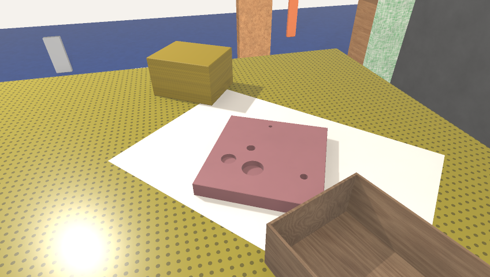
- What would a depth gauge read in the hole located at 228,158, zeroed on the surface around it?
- 0.005 m.
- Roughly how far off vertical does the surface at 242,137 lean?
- 90°.
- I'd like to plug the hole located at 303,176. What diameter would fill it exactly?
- 0.009 m.
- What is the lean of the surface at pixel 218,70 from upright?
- 0°.
